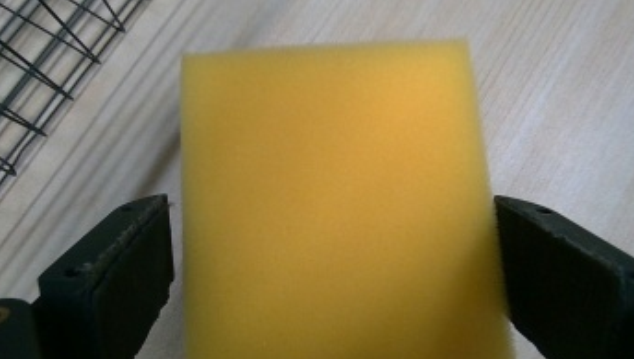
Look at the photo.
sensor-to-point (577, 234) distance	7.4 cm
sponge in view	yes
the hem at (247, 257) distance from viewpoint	no hem in this image
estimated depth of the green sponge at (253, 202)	no green sponge visible
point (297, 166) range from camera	8.0 cm
